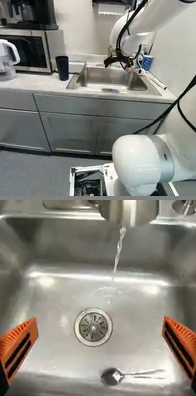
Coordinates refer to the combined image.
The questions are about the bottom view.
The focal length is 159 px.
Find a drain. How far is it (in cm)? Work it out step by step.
Pixel: (92, 327)
Edges: (75, 318), (110, 336)
Apparent size = sqrt((110 - 75)^2 + (336 - 318)^2) = 39 px
Actual size ≈ 11.5 cm
Depth = focal length * actual size / apparent size = 159 * 11.5 / 39 = 46.9 cm
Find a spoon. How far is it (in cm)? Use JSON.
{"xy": [113, 376], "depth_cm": 42.7}
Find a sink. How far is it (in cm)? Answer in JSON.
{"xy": [46, 308], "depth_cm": 49.2}
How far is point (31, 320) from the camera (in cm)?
17.2
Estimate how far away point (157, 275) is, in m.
0.486
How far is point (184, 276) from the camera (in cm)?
42.7
